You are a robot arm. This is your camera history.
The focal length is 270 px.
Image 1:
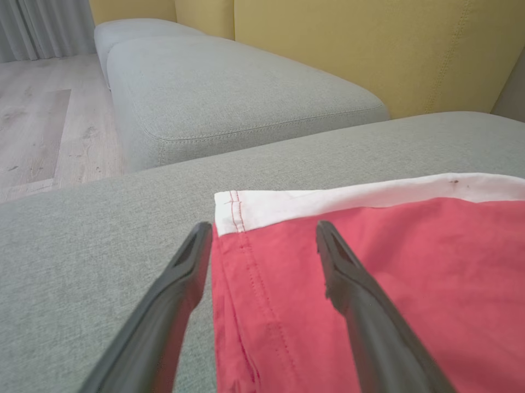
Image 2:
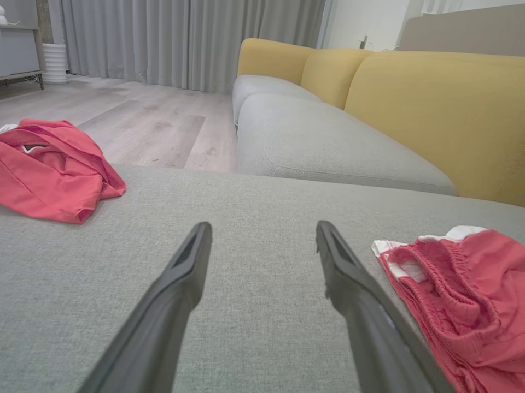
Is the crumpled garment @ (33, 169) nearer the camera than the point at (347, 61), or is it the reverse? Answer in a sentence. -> From the camera's viewpoint, the closer of the crumpled garment @ (33, 169) and the point at (347, 61) is the crumpled garment @ (33, 169).
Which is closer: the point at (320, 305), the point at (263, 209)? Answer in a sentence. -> Between the point at (320, 305) and the point at (263, 209), the one closer to the camera is the point at (320, 305).
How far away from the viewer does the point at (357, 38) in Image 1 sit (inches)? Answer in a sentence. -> The depth of the point at (357, 38) in Image 1 is 27.6 in.
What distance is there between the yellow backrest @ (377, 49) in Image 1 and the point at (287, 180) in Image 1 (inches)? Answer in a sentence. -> As the crow flies, the yellow backrest @ (377, 49) in Image 1 to the point at (287, 180) in Image 1 is 23.7 in.
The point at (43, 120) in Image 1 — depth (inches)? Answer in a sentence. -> Along the camera's viewing axis, the point at (43, 120) in Image 1 is 52.2 in out.
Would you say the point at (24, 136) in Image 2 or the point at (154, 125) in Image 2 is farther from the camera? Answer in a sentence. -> Comparing the point at (154, 125) in Image 2 and the point at (24, 136) in Image 2, the more distant object is the point at (154, 125) in Image 2.
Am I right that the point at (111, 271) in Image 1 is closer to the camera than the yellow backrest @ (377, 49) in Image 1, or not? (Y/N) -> Y
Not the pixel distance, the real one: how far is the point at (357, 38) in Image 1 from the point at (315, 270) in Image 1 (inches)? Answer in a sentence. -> In the real scene, the point at (357, 38) in Image 1 and the point at (315, 270) in Image 1 are separated by 29.5 in, point to point.
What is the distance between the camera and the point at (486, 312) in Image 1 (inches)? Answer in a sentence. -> The camera is separated from the point at (486, 312) in Image 1 by 5.1 in.
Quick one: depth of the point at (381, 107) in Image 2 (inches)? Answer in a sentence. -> In camera coordinates, the point at (381, 107) in Image 2 has a depth of 47.7 in.
